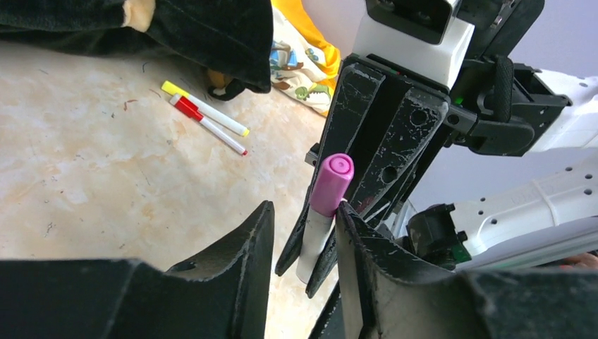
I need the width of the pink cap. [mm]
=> Approximately 13 mm
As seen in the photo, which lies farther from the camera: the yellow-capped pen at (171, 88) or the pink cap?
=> The yellow-capped pen
